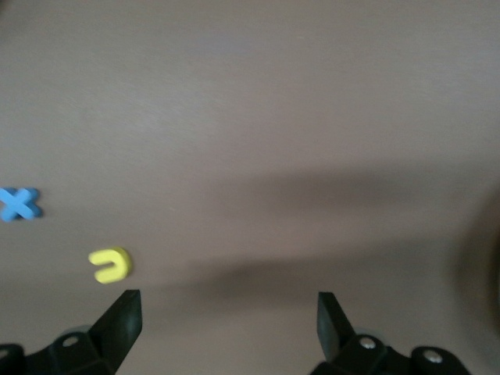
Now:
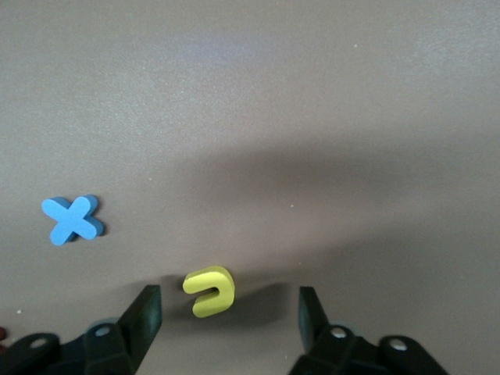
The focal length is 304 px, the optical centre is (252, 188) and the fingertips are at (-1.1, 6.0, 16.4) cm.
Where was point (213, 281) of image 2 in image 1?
[111, 257]
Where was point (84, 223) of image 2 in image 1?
[26, 208]
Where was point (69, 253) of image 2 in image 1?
[13, 228]
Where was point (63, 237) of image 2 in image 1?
[10, 216]
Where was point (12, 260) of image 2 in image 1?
out of view
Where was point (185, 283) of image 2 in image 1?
[91, 257]
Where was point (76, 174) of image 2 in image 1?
[25, 172]
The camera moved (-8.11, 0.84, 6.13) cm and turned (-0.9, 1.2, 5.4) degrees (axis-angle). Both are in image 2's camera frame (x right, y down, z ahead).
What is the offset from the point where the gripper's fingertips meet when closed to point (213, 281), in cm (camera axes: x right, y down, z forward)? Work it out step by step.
Same point in image 1: (111, 257)
Lens distortion: small
Without the rotation = (111, 257) rotated by (0.9, -1.2, -5.4) degrees = (111, 266)
Parallax in x = 111 − 213 = -102 px
Pixels from centre = 111 − 252 = -141 px
Depth = (focal length × move right − pixels from centre × move ahead) / parallax = (304 × (-8.11) − (-141) × 6.13) / (-102) = (-2465.44 − (-864.33)) / (-102) = -1601.11 / (-102) = 15.7 cm
Right of the camera = (x − centre x) × depth / focal length = (213 − 252) × 15.7 / 304 = -2.0 cm
Down from the camera = (y − centre y) × depth / focal length = (281 − 188) × 15.7 / 304 = 4.8 cm
Offset = (right, down, depth) − fingertips = (-2.0, 4.8, 15.7) − (-1.1, 6.0, 16.4) = (-0.9, -1.2, -0.7) cm
Between the fingers? maybe
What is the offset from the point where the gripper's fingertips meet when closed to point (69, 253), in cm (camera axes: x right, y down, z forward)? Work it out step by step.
Same point in image 1: (13, 228)
Lens distortion: small
Without the rotation = (13, 228) rotated by (0.9, -1.2, -5.4) degrees = (8, 247)
Parallax in x = 8 − 69 = -61 px
Pixels from centre = 8 − 252 = -244 px
Depth = (focal length × move right − pixels from centre × move ahead) / parallax = (304 × (-8.11) − (-244) × 6.13) / (-61) = (-2465.44 − (-1495.72)) / (-61) = -969.72 / (-61) = 15.9 cm
Right of the camera = (x − centre x) × depth / focal length = (69 − 252) × 15.9 / 304 = -9.6 cm
Down from the camera = (y − centre y) × depth / focal length = (253 − 188) × 15.9 / 304 = 3.4 cm
Offset = (right, down, depth) − fingertips = (-9.6, 3.4, 15.9) − (-1.1, 6.0, 16.4) = (-8.5, -2.6, -0.5) cm
Between the fingers? no
